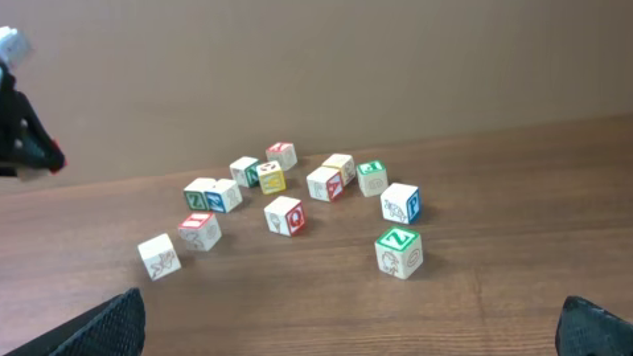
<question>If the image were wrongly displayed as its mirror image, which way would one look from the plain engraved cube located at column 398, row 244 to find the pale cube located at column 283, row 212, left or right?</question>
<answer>Right.</answer>
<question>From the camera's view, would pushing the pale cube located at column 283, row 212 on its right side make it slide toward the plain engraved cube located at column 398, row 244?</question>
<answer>No.</answer>
